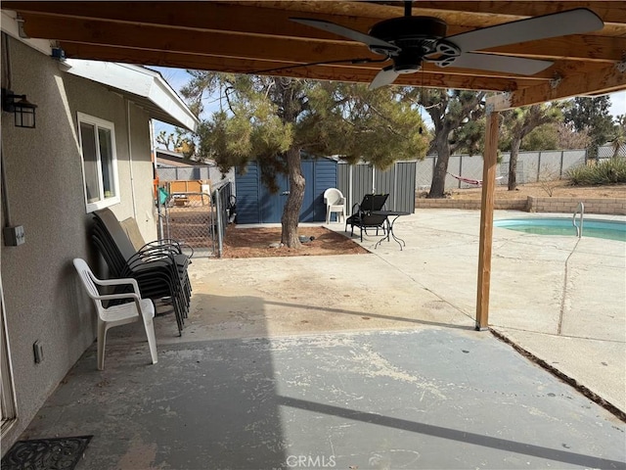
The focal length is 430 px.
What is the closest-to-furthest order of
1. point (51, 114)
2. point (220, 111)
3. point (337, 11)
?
point (337, 11) < point (51, 114) < point (220, 111)

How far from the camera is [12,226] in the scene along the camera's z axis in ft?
8.15

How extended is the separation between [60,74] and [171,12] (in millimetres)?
1501

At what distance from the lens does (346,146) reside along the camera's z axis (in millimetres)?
7492

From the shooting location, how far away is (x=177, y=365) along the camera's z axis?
3.43m

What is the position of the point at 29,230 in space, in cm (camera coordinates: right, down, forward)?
(-183, -3, 275)

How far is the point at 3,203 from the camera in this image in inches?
95.4

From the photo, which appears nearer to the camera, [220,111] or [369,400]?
[369,400]

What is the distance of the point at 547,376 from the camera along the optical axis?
326 centimetres

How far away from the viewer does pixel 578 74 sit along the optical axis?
338cm

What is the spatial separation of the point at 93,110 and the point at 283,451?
12.6 feet

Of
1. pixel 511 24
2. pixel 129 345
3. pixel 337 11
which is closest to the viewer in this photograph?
pixel 511 24

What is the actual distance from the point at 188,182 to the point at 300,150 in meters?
10.8

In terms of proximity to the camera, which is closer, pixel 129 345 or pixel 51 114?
pixel 51 114

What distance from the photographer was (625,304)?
4.96m

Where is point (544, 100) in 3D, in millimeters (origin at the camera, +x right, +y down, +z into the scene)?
(1956, -1137, 3605)

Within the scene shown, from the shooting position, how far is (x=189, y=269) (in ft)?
22.2

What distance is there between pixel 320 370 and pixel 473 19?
8.85 feet

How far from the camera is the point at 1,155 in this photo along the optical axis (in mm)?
2416

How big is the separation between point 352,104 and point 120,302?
4.92 m

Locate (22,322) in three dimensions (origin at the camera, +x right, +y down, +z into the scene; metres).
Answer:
(-1.76, 0.53, 2.59)

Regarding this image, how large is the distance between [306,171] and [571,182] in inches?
503

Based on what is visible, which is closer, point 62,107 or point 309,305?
point 62,107
